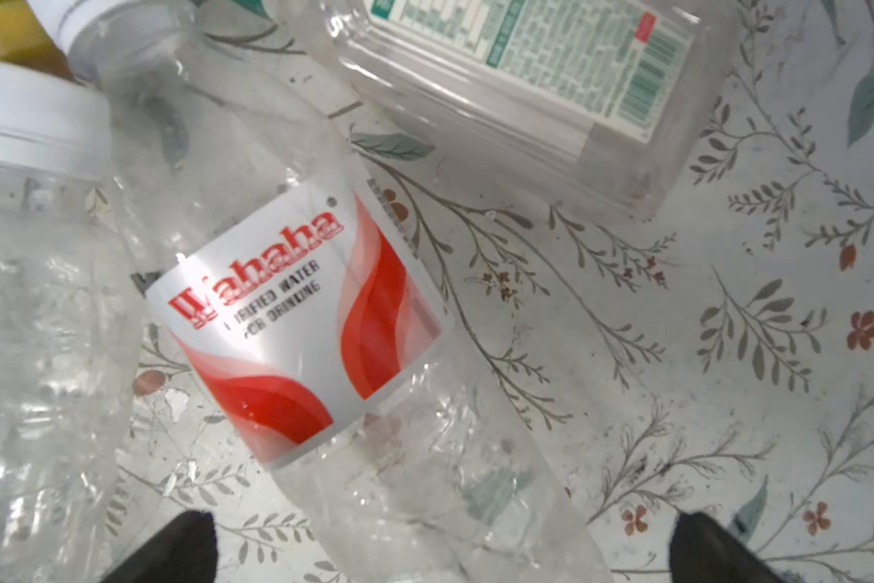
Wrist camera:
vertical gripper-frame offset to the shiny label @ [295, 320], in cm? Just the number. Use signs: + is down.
-2.9
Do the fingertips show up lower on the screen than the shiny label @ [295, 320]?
yes
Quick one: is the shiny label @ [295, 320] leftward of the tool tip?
yes
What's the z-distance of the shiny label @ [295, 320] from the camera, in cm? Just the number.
10.6
